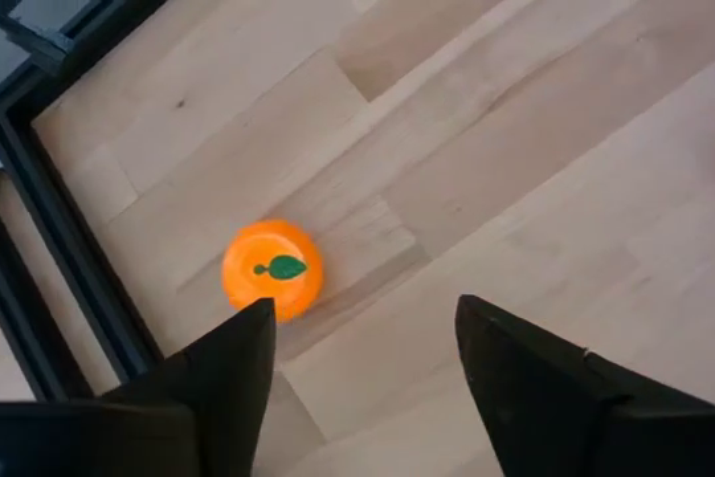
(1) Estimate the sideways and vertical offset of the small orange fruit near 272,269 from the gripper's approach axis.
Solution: Left: 3.1 centimeters, down: 2.4 centimeters.
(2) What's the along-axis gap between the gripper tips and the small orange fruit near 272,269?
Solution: Approx. 8.5 centimeters.
